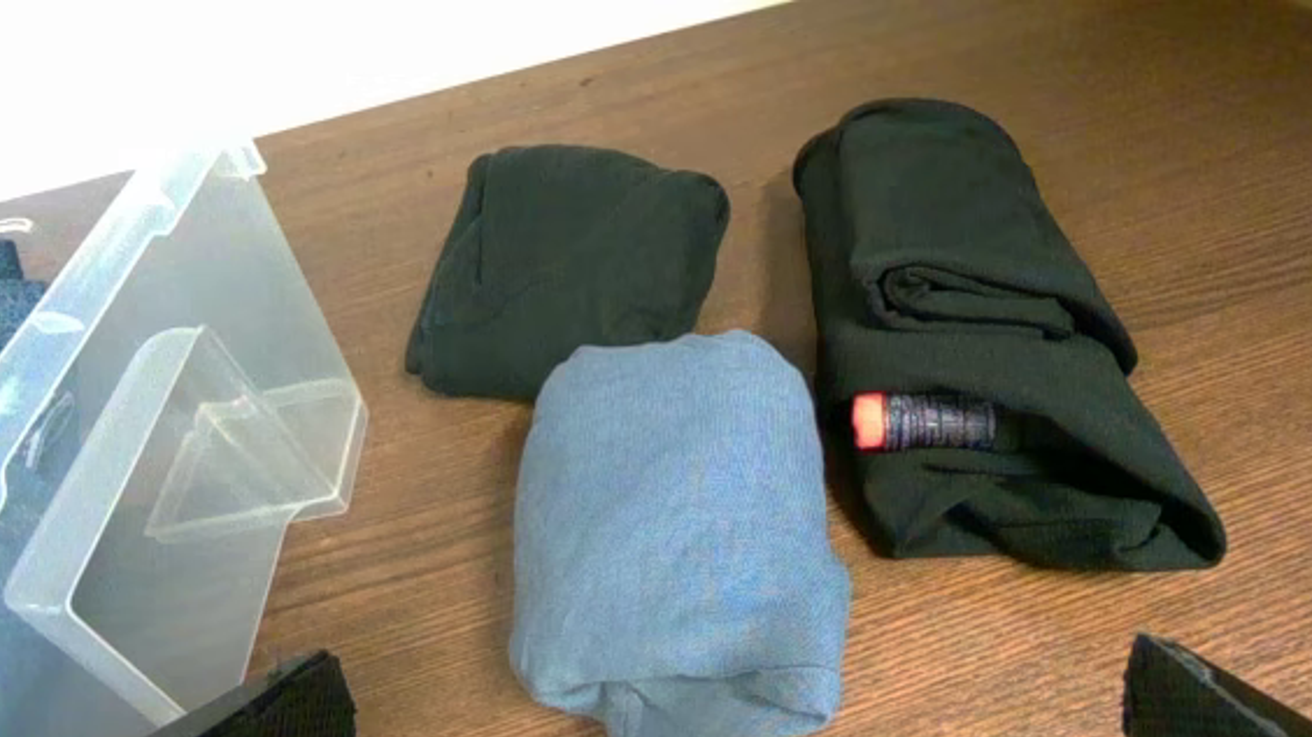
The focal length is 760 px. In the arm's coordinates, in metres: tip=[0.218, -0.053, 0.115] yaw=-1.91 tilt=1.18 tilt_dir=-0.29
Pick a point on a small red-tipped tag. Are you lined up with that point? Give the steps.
Small red-tipped tag: pixel (866, 419)
Going straight down, the gripper lands: below the image
Gap right in the image ≈ 0.040 m
Gap up in the image ≈ 0.129 m
Image right, in the arm's axes = (cos(yaw), sin(yaw)) = (cos(-1.91), sin(-1.91)) = (-0.333, -0.943)
Image up, in the arm's axes = (-sin(yaw), cos(yaw)) = (0.943, -0.333)
Move = gap right * image right + gap up * image up = 0.040 * (-0.333, -0.943) + 0.129 * (0.943, -0.333) = (0.108, -0.081) m
Target = tip + move = (0.218, -0.053) + (0.108, -0.081) = (0.326, -0.134) m
Distance to move = sqrt(0.108^2 + (-0.081)^2) = 0.135 m
Lined up (within 0.02 m)? 0.135 >= 0.02, so no
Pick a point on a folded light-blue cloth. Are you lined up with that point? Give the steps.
Folded light-blue cloth: pixel (666, 535)
Going straight down, the gripper lands: below the image
Gap right in the image ≈ -0.018 m
Gap up in the image ≈ 0.070 m
Image right, in the arm's axes = (cos(yaw), sin(yaw)) = (cos(-1.91), sin(-1.91)) = (-0.333, -0.943)
Image up, in the arm's axes = (-sin(yaw), cos(yaw)) = (0.943, -0.333)
Move = gap right * image right + gap up * image up = -0.018 * (-0.333, -0.943) + 0.070 * (0.943, -0.333) = (0.072, -0.006) m
Target = tip + move = (0.218, -0.053) + (0.072, -0.006) = (0.290, -0.059) m
Distance to move = sqrt(0.072^2 + (-0.006)^2) = 0.072 m
Lined up (within 0.02 m)? 0.072 >= 0.02, so no
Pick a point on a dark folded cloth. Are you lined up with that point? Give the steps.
Dark folded cloth: pixel (561, 266)
Going straight down, the gripper lands: below the image
Gap right in the image ≈ -0.068 m
Gap up in the image ≈ 0.207 m
Image right, in the arm's axes = (cos(yaw), sin(yaw)) = (cos(-1.91), sin(-1.91)) = (-0.333, -0.943)
Image up, in the arm's axes = (-sin(yaw), cos(yaw)) = (0.943, -0.333)
Move = gap right * image right + gap up * image up = -0.068 * (-0.333, -0.943) + 0.207 * (0.943, -0.333) = (0.218, -0.005) m
Target = tip + move = (0.218, -0.053) + (0.218, -0.005) = (0.436, -0.058) m
Distance to move = sqrt(0.218^2 + (-0.005)^2) = 0.218 m
Lined up (within 0.02 m)? 0.218 >= 0.02, so no
